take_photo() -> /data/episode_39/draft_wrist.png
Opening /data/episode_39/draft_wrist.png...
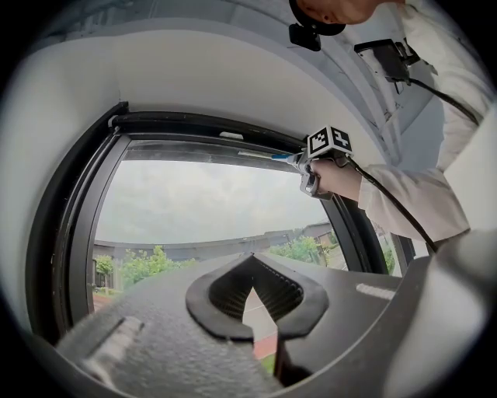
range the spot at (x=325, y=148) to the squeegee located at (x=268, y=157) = 32.4 centimeters
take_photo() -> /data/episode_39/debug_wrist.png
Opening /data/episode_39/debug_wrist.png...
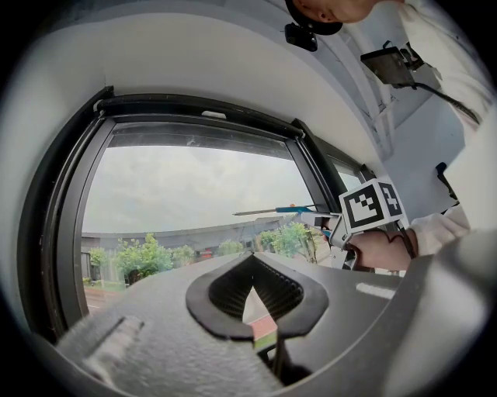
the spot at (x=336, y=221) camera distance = 17.1 centimeters
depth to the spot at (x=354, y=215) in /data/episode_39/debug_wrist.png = 13.7 centimeters
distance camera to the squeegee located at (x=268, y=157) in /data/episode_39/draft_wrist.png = 51.1 centimeters
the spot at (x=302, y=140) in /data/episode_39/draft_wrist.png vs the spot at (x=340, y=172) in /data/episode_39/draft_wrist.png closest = The spot at (x=340, y=172) in /data/episode_39/draft_wrist.png
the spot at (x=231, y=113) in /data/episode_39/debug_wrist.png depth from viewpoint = 33.7 centimeters
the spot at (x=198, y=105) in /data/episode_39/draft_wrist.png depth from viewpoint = 35.8 centimeters
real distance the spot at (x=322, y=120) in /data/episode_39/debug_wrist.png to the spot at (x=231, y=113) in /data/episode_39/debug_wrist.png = 58.7 centimeters
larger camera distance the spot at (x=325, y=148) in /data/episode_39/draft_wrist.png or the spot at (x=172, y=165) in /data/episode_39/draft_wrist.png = The spot at (x=172, y=165) in /data/episode_39/draft_wrist.png
